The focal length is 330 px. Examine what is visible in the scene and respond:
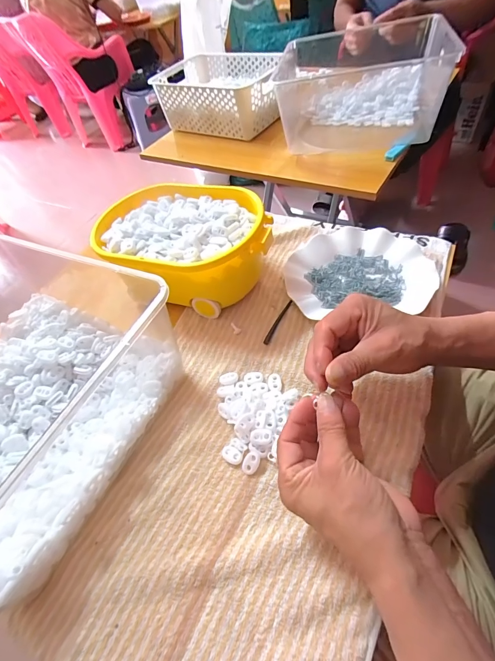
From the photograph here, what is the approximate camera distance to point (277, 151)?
736 millimetres

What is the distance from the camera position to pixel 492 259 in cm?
127.7

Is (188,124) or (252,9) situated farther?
(252,9)

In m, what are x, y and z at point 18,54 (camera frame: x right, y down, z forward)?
(-1.399, -1.684, 2.041)

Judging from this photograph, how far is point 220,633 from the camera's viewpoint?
0.867 ft

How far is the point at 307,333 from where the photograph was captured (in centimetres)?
42.2

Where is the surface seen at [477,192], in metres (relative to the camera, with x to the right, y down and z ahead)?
(0.919, -0.552, 1.336)

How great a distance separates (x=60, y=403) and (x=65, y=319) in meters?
0.106

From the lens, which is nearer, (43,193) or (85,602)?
(85,602)

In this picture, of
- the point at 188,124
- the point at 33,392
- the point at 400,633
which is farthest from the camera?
the point at 188,124

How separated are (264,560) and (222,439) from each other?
0.115m

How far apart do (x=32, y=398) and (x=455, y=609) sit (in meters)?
0.431

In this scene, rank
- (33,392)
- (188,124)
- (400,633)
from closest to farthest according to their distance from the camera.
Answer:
(400,633)
(33,392)
(188,124)

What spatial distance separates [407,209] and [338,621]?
56.46 inches

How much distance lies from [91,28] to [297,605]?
2507 mm

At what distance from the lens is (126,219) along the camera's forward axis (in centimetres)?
48.9

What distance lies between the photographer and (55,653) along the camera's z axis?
0.895 feet

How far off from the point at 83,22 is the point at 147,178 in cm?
77.0

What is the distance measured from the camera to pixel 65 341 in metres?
0.415

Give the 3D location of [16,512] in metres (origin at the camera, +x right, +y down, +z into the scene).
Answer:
(-0.216, 0.170, 0.312)

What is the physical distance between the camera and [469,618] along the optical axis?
20.9 cm

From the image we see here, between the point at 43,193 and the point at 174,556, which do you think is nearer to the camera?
the point at 174,556

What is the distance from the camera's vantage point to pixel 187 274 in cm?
39.3
